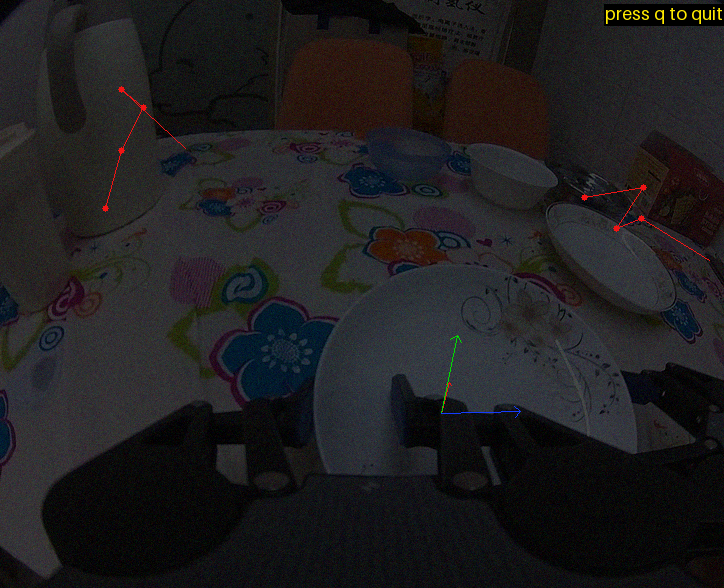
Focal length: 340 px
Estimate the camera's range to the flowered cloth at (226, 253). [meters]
0.26 m
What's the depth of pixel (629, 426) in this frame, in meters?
0.14 m
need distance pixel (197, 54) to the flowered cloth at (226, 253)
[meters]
1.44 m
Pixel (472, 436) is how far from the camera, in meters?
0.08 m
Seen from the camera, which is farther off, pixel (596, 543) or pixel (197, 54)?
pixel (197, 54)
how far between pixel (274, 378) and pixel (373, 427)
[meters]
0.07 m
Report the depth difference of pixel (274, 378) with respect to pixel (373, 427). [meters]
0.04 m
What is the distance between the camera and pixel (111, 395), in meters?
0.15 m
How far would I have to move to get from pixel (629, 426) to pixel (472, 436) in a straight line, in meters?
0.13 m
